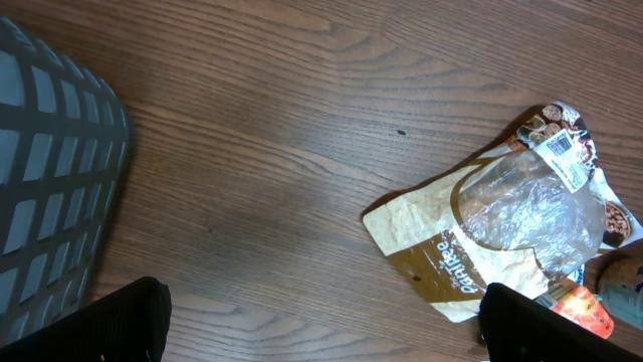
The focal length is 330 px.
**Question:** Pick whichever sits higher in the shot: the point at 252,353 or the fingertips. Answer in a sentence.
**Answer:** In the shot, the fingertips appear higher than the point at 252,353.

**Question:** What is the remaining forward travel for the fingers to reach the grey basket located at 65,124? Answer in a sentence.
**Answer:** The forward distance from the fingertips along the gripper's axis to the grey basket located at 65,124 is 105 millimetres.

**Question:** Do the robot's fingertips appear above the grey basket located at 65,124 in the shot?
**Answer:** No.

